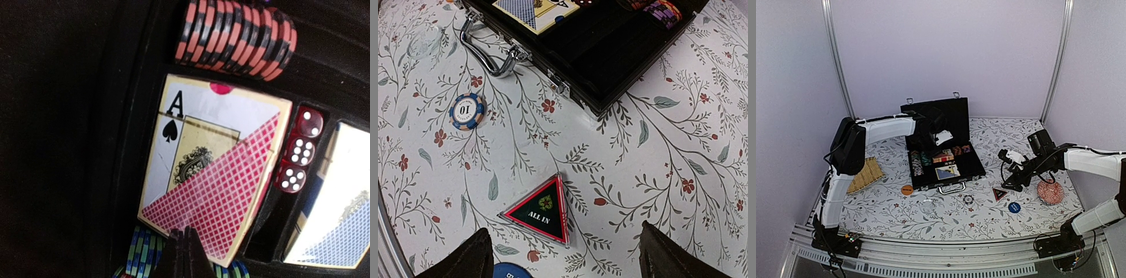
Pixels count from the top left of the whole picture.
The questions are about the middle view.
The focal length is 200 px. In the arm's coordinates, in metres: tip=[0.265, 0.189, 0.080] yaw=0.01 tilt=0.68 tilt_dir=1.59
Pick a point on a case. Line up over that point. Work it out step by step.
Case: pixel (603, 64)
Where the gripper would land: (567, 217)
Offset right in the picture: about 0.038 m
Offset up in the picture: about 0.137 m
Picture right, in the arm's axes = (cos(yaw), sin(yaw)) = (cos(0.01), sin(0.01)) = (1.000, 0.010)
Picture up, in the arm's axes = (-sin(yaw), cos(yaw)) = (-0.010, 1.000)
Move = offset right * picture right + offset up * picture up = 0.038 * (1.000, 0.010) + 0.137 * (-0.010, 1.000) = (0.037, 0.137) m
Goal = tip + move = (0.265, 0.189) + (0.037, 0.137) = (0.302, 0.326) m
Distance to move = sqrt(0.037^2 + 0.137^2) = 0.142 m
Lined up before moving (within 0.02 m)? 0.142 >= 0.02, so no
